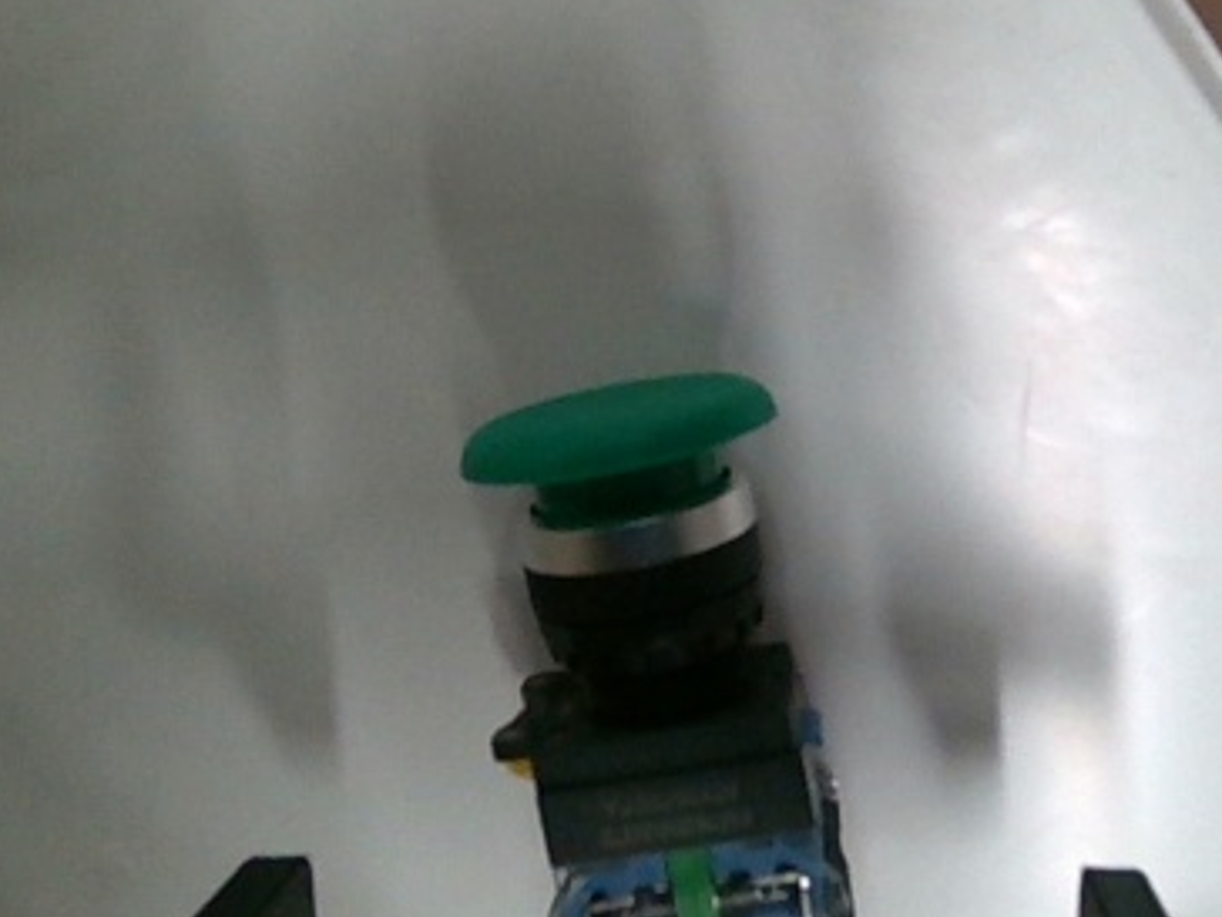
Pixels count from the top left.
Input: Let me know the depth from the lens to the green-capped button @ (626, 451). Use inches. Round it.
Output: 6 inches
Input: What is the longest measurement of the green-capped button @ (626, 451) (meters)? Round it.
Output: 0.04 meters
